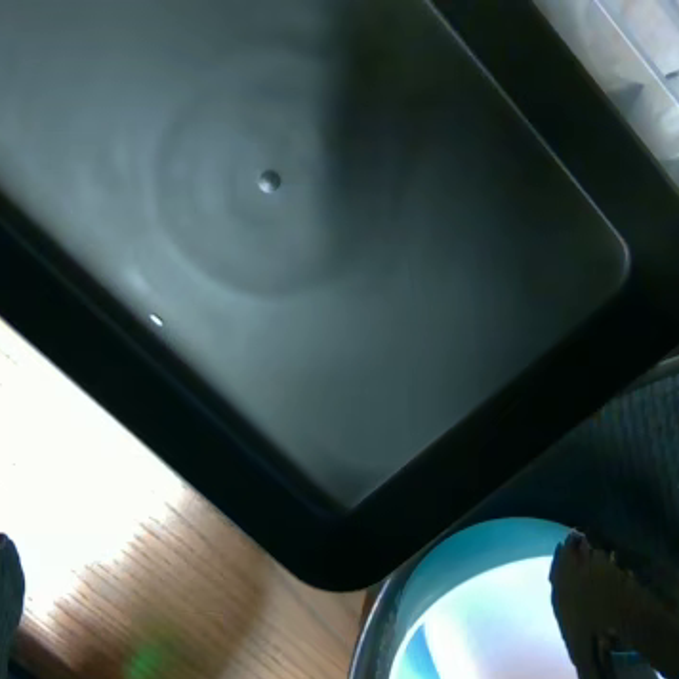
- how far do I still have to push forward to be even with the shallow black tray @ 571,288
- Around 16 cm forward.
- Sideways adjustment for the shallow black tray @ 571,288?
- 11 cm right, approximately.
